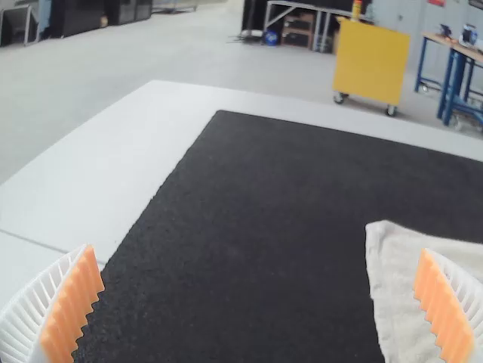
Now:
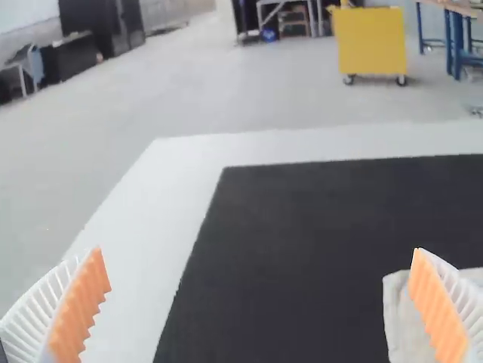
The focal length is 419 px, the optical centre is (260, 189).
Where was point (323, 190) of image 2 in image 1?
[312, 144]
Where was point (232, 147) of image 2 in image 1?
[228, 101]
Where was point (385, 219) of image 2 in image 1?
[370, 177]
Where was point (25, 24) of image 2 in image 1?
out of view
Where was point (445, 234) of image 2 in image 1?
[428, 201]
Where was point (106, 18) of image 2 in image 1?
out of view
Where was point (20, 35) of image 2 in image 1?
out of view
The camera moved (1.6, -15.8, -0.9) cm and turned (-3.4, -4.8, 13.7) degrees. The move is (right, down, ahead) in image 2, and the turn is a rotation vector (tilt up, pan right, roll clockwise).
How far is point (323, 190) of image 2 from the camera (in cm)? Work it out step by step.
Match in image 1: (312, 144)
Lens distortion: small
Corrected for the turn = (312, 144) rotated by (3.4, 4.8, -13.7) degrees = (333, 103)
Disparity in y = 103 − 190 = -87 px
Pixels from centre = 103 − 189 = -86 px
Depth = (focal length × move down − pixels from centre × move ahead) ÷ disparity = (419 × (-15.8) − (-86) × (-0.9)) ÷ (-87) = (-6620.2 − 77.4) ÷ (-87) = -6697.6 ÷ (-87) = 77.0 cm
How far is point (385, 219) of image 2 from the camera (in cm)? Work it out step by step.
Match in image 1: (370, 177)
Lens distortion: too large to triangulate
Estimated depth ≈ 65.7 cm
